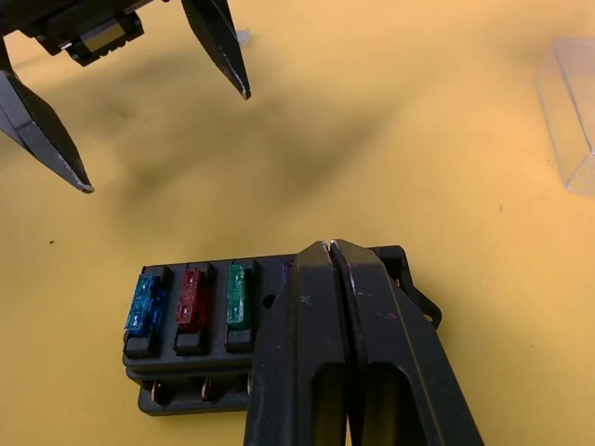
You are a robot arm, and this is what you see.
**Question:** Does the point at (305, 133) sit beyond the 10 in mark from the camera?
**Answer:** nope

**Question:** Measured from the camera, is the point at (169, 154) farther than the point at (487, 343)?
**Answer:** yep

**Question:** Estimate the true distance between the point at (169, 154) and the point at (337, 201).
**Answer:** approximately 3.7 in

**Question:** Ranking the point at (364, 292) and the point at (86, 433) by distance from the camera, which comes out farther?
**Answer:** the point at (86, 433)

**Question:** How far into the scene is the point at (337, 201), counting from the camera?
**Answer:** approximately 6.5 in

